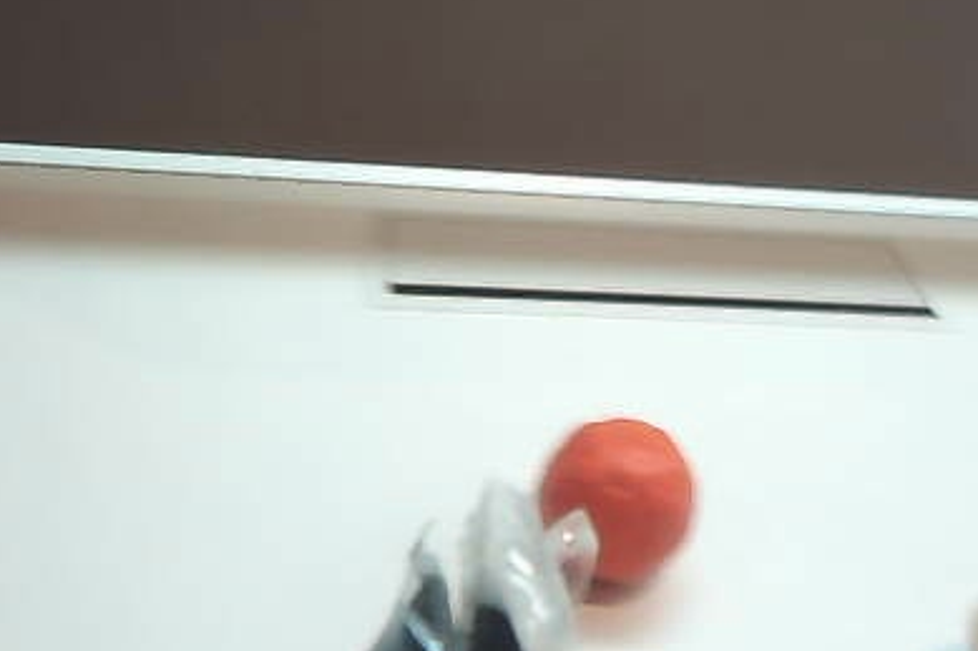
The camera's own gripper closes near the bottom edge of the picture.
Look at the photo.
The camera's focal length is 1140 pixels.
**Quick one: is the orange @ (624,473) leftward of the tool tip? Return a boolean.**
False

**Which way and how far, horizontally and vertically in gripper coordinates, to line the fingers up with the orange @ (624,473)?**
Right 3.3 cm, down 28.4 cm.

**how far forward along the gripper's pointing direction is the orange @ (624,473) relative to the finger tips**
31.0 cm.

